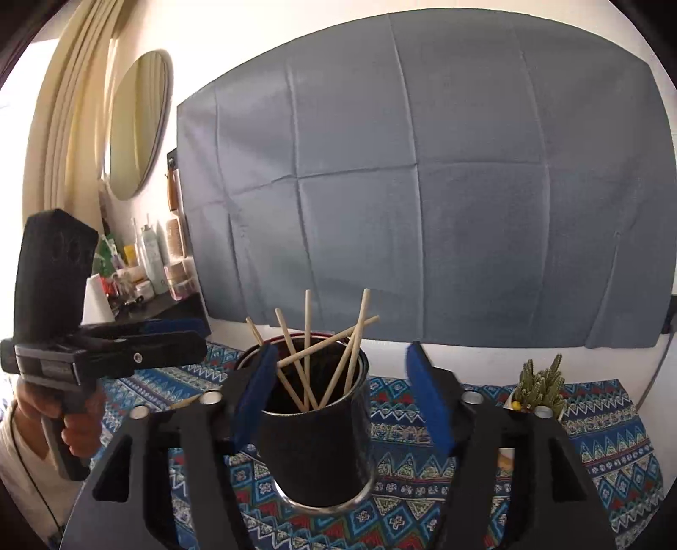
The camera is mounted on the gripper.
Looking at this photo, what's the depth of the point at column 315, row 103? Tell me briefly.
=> Roughly 37.3 cm.
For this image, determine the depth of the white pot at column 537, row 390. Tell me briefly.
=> Somewhere near 18.1 cm.
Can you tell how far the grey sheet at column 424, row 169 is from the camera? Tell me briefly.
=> Maybe 34.7 cm.
